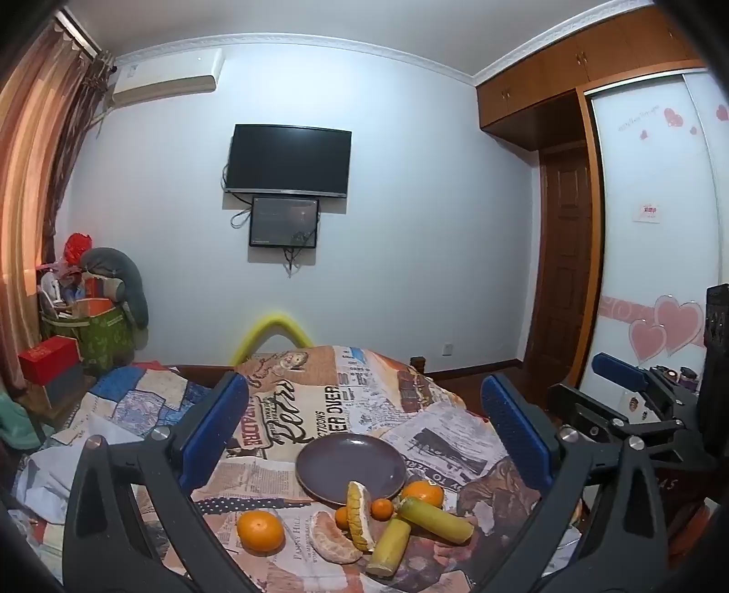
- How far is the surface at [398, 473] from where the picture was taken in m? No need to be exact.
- 0.4 metres
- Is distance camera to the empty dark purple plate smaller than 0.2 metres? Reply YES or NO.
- NO
